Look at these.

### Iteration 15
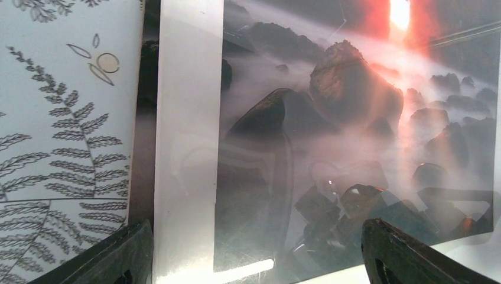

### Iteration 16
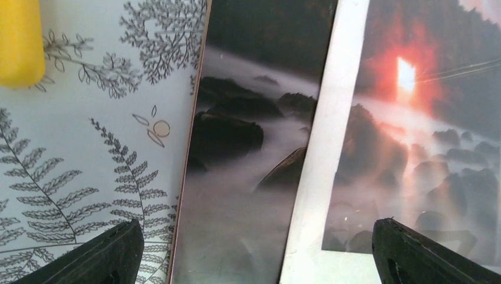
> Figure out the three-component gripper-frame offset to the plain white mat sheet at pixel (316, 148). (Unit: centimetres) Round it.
right 3; up 0; forward 6
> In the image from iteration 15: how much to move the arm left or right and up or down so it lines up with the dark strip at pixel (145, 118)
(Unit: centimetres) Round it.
left 4; up 4
